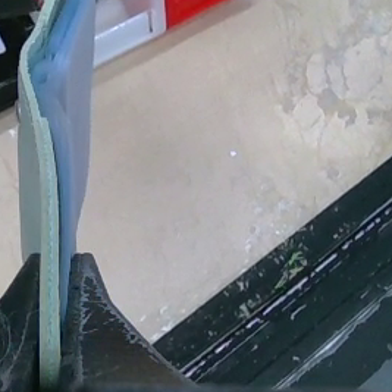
measured distance the surface at (316, 368) to the card holder located at (60, 108): 48 cm.
viewer distance to the card holder located at (60, 108): 13 cm.
3D distance between the surface at (59, 234) and the surface at (308, 73): 53 cm.
distance the surface at (200, 187) to the surface at (339, 385): 51 cm.
farther from camera (the surface at (110, 248) vs the surface at (339, 385)): The surface at (110, 248).
the surface at (316, 368) depth (from camera): 56 cm.
